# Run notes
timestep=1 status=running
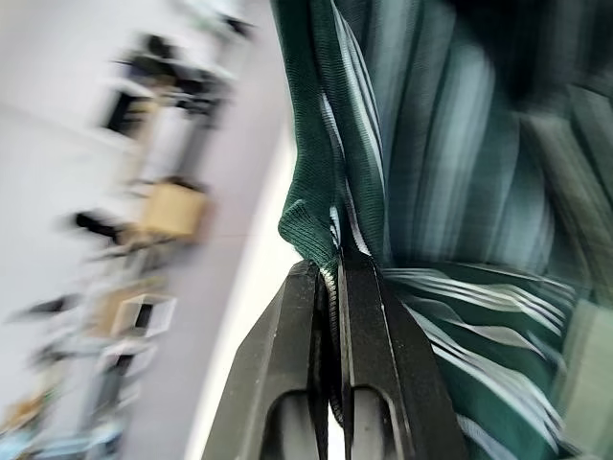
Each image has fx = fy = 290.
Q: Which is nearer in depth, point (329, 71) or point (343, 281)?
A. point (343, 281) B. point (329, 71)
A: A
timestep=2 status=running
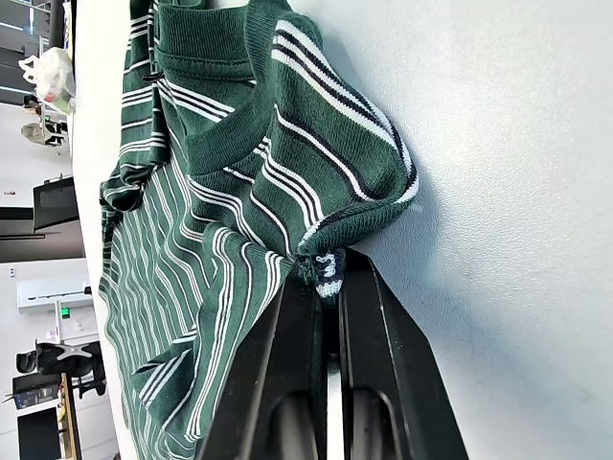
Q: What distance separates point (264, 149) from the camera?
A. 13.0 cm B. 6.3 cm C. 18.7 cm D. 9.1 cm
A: A
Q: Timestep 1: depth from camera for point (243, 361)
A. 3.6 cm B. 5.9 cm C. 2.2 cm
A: B
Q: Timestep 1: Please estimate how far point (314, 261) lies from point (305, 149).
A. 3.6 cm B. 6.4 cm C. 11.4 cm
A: A
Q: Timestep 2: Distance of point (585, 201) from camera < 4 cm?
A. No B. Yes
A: A
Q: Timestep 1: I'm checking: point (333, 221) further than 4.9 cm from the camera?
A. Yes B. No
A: A
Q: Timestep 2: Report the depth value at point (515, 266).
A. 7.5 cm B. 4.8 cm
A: A
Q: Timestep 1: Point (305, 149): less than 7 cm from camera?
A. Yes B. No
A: B
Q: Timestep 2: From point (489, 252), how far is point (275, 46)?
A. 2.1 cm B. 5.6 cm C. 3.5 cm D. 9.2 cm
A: D
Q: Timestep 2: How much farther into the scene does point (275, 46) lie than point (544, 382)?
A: 2.3 cm
